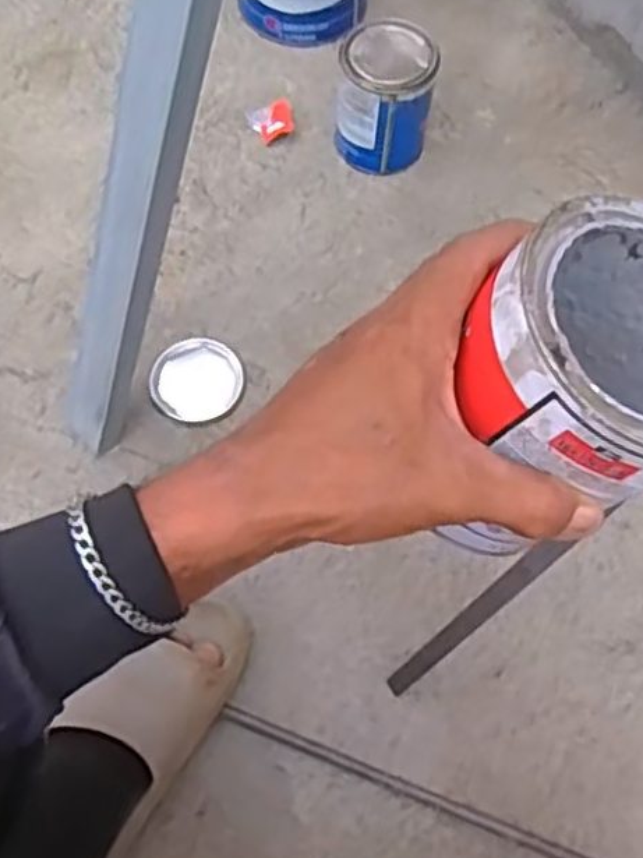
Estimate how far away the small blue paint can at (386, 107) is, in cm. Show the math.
Endpoints: (391, 19), (383, 176)
Real size ≈ 17.4 cm
Apparent size = √((391 − 383)² + (176 − 19)²) = 157 px
Focal length ≈ 880 px
Distance = focal length × real size ÷ apparent size = 880 × 17.4 ÷ 157 = 97.5 cm
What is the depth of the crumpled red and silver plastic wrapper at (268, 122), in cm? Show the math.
Endpoints: (251, 130), (292, 109)
Real size ≈ 5.4 cm
Apparent size = √((292 − 251)² + (130 − 109)²) = 46 px
Distance = focal length × real size ÷ apparent size = 880 × 5.4 ÷ 46 = 103.3 cm
